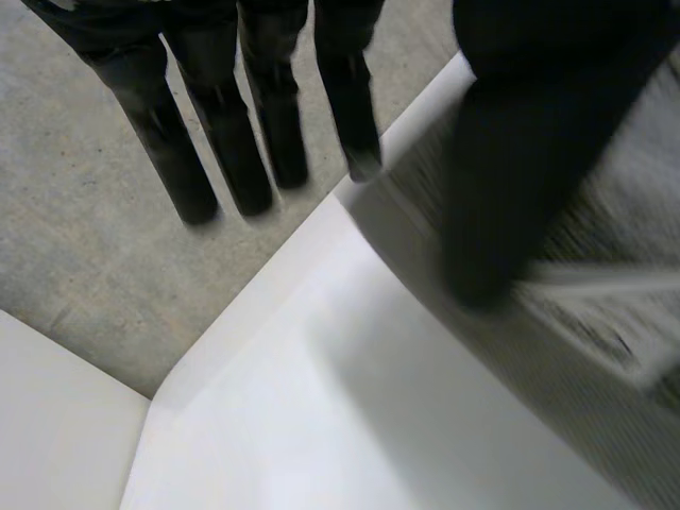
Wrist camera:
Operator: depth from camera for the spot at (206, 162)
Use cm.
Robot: approximately 47.7cm
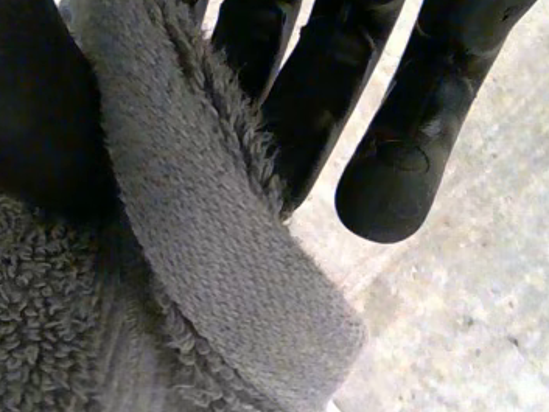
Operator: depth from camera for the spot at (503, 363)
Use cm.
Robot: approximately 56.5cm
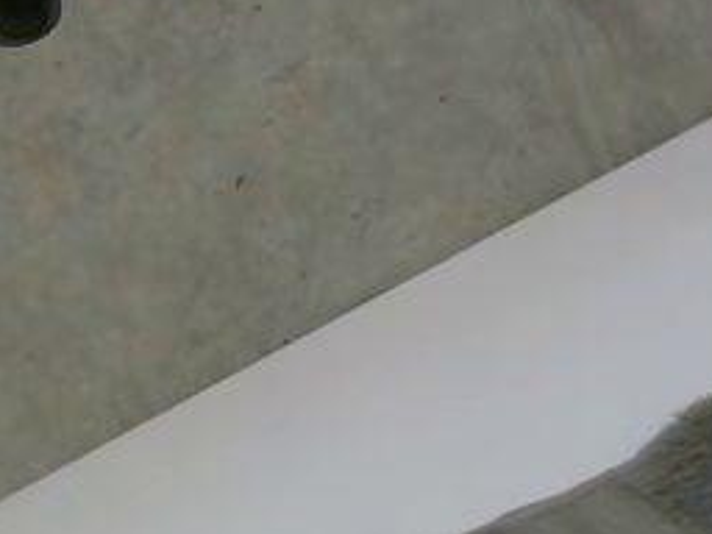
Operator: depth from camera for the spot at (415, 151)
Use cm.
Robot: approximately 66.3cm
